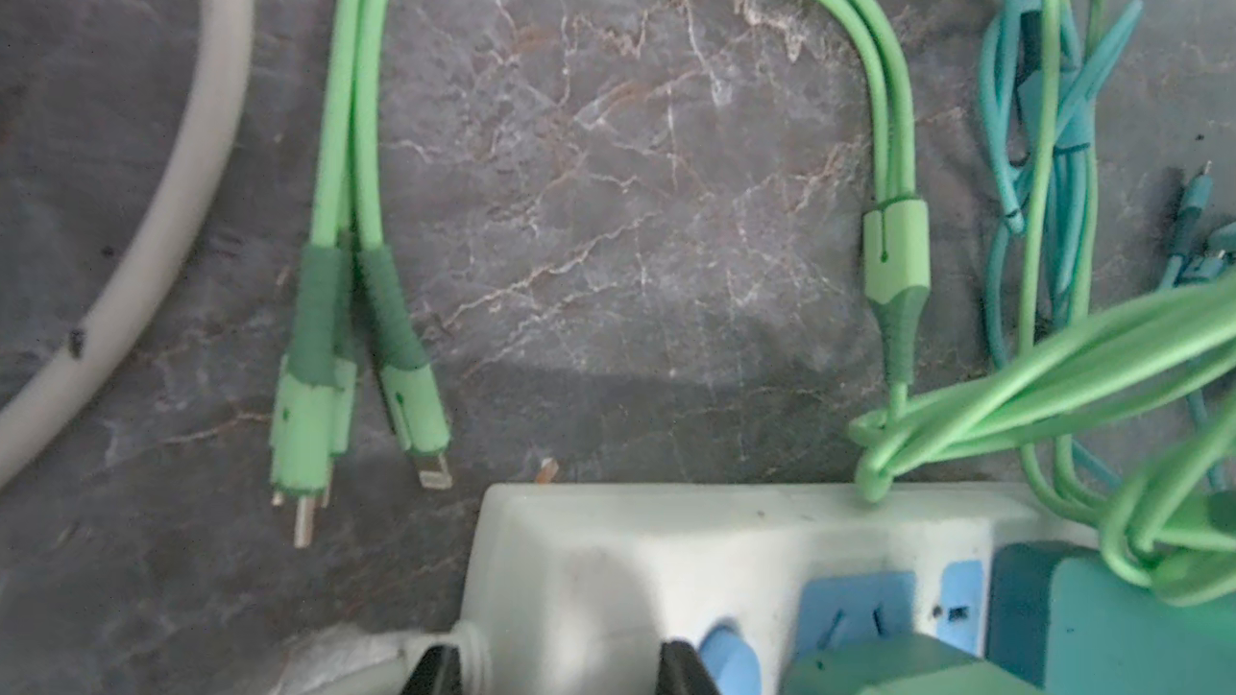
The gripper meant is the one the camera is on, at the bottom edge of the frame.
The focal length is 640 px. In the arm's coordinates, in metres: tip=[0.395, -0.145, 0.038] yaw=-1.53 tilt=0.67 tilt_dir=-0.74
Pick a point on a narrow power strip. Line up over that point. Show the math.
Narrow power strip: at (576, 547)
Going straight down, the gripper lands at: (549, 681)
Error right in the image: about 0.003 m
Error up in the image: about 0.020 m
Image right, in the arm's axes = (cos(yaw), sin(yaw)) = (cos(-1.53), sin(-1.53)) = (0.041, -0.999)
Image up, in the arm's axes = (-sin(yaw), cos(yaw)) = (0.999, 0.041)
Move = error right * image right + error up * image up = 0.003 * (0.041, -0.999) + 0.020 * (0.999, 0.041) = (0.020, -0.002) m
Target = tip + move = (0.395, -0.145) + (0.020, -0.002) = (0.415, -0.147) m
Length of the move = sqrt(0.020^2 + (-0.002)^2) = 0.02010 m
Lined up to begin with (within 0.02 m)? 0.02010 >= 0.02, so no
